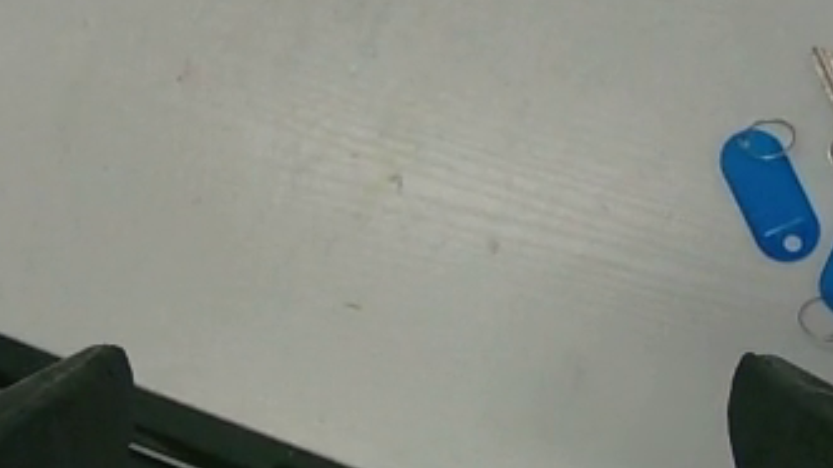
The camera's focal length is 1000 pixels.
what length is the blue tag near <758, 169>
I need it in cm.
Around 4.8 centimetres.
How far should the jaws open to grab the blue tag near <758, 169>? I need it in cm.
Around 2.2 centimetres.
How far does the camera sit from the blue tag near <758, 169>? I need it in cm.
Around 34.6 centimetres.
